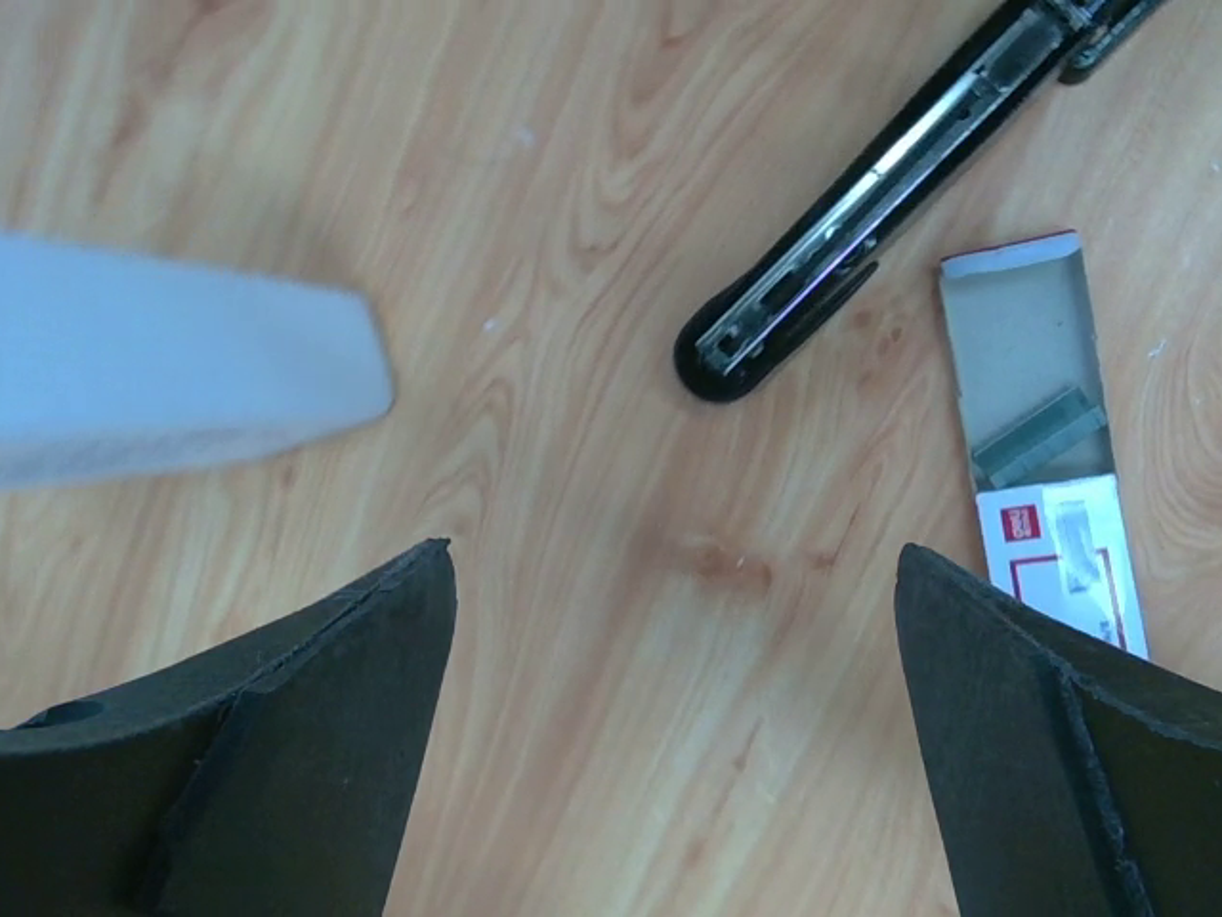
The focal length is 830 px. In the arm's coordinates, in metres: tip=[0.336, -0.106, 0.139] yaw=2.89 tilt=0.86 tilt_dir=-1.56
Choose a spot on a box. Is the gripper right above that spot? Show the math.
Box: pixel (1018, 304)
Going straight down, the gripper lands at: (787, 496)
Error right in the picture ≈ 0.068 m
Error up in the picture ≈ 0.060 m
Picture right, in the arm's axes = (cos(yaw), sin(yaw)) = (cos(2.89), sin(2.89)) = (-0.969, 0.249)
Picture up, in the arm's axes = (-sin(yaw), cos(yaw)) = (-0.249, -0.969)
Move = error right · picture right + error up · picture up = 0.068 · (-0.969, 0.249) + 0.060 · (-0.249, -0.969) = (-0.081, -0.041) m
Target = tip + move = (0.336, -0.106) + (-0.081, -0.041) = (0.255, -0.147) m
Distance to move = √((-0.081)² + (-0.041)²) = 0.091 m
Lined up (within 0.02 m)? 0.091 ≥ 0.02, so no
